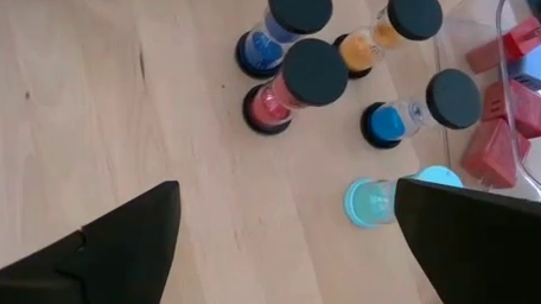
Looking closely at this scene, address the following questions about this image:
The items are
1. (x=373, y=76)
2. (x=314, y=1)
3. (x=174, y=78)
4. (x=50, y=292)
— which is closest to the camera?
(x=50, y=292)

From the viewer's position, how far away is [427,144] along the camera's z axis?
1.304ft

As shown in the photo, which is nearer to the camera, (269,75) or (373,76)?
(269,75)

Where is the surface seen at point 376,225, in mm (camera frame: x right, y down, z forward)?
(94, 65, 351)

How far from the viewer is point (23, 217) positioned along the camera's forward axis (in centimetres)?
27.0

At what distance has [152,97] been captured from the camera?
1.029ft

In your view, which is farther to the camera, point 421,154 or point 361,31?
point 421,154

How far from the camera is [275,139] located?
34.4 cm

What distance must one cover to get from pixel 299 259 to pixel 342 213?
0.189ft

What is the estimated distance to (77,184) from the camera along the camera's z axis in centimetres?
28.5

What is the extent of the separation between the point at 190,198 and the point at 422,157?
0.770ft

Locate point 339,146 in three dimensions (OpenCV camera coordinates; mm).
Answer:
(65, -5, 364)

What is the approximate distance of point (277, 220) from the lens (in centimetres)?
33.2

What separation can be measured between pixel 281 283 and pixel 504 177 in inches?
9.57

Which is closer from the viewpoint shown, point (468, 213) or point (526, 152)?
point (468, 213)

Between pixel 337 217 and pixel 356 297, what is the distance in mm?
70

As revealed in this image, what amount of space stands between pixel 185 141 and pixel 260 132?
6.5 centimetres

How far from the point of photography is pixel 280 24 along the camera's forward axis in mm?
257

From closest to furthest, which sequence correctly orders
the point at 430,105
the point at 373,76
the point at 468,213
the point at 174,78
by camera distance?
1. the point at 468,213
2. the point at 430,105
3. the point at 174,78
4. the point at 373,76

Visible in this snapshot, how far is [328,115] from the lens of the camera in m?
0.365

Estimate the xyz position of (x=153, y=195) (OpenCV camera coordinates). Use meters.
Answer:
(-0.028, 0.010, 0.093)

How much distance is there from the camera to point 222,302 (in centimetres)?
30.7

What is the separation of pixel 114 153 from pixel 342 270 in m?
0.216
